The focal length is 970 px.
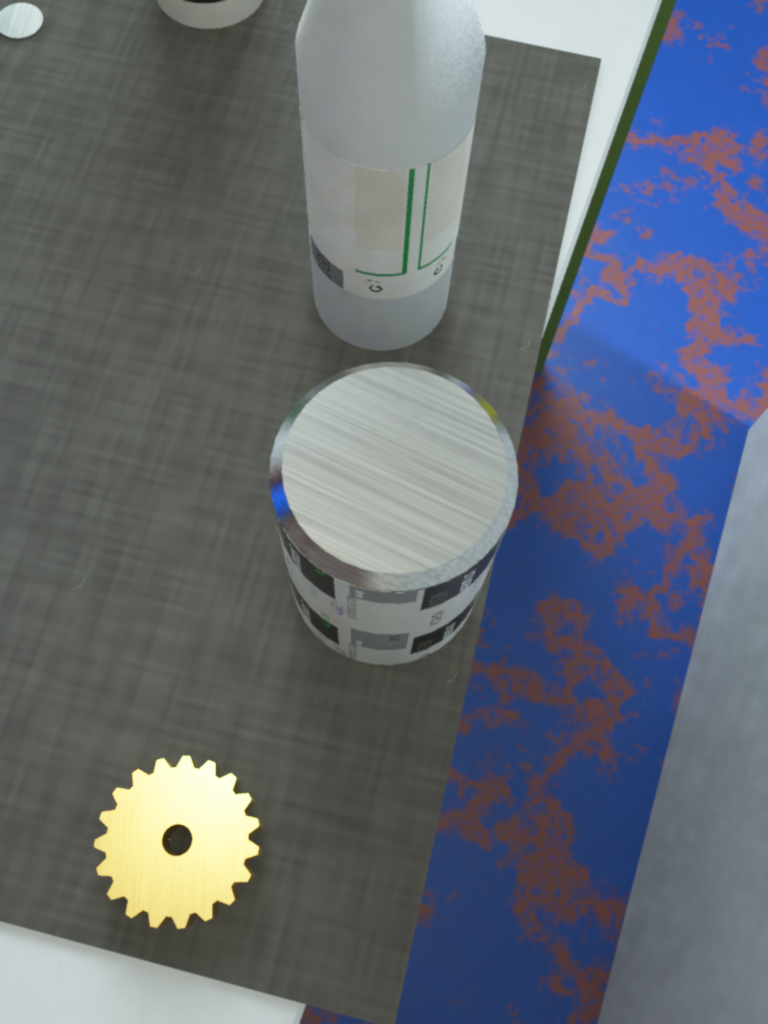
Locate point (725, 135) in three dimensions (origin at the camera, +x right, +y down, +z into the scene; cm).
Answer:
(53.2, -58.7, 150.7)

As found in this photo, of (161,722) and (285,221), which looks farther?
(285,221)

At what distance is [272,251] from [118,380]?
92 mm

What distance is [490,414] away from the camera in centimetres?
29.2

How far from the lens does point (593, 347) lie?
1.366m

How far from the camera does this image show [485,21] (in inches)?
19.50

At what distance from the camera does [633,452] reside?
1310 mm

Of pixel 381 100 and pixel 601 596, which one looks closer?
pixel 381 100

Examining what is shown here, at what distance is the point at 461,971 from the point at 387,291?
0.924m

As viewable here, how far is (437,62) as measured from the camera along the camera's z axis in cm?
28.5

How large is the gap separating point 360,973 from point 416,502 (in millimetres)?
173

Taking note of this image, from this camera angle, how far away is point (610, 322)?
138.2 cm

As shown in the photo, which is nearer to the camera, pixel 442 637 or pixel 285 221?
pixel 442 637

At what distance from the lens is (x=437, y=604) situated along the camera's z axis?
11.72 inches

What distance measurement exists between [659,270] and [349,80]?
1222mm

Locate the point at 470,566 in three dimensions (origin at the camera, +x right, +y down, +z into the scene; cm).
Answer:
(2.5, 1.6, 27.7)

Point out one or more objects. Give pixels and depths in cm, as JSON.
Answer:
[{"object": "gear", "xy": [152, 855], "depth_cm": 33.3}, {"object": "coin", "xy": [20, 21], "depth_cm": 48.2}]

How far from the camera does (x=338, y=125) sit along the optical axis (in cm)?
30.3
